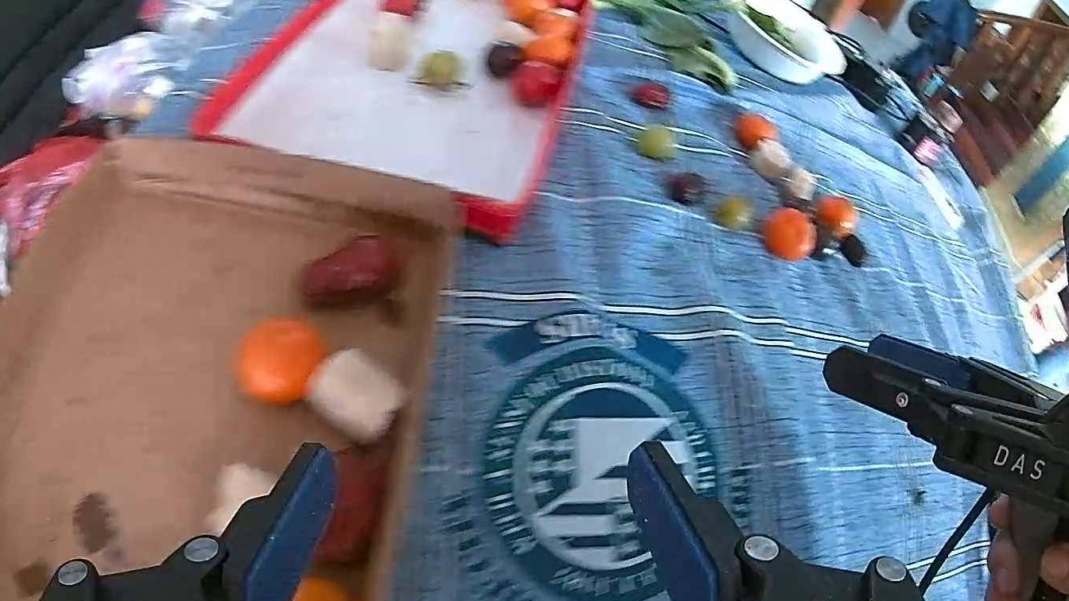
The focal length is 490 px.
Prompt: Stitching this image onto the left end of a panorama, would the wrinkled dark red fruit at (x=361, y=269) sit nearer the stitch line than the far edge?
Response: no

Prompt: Which direction, left or right, would you tug the wrinkled dark red fruit at (x=361, y=269) to get it farther from the middle of the image?
Response: left

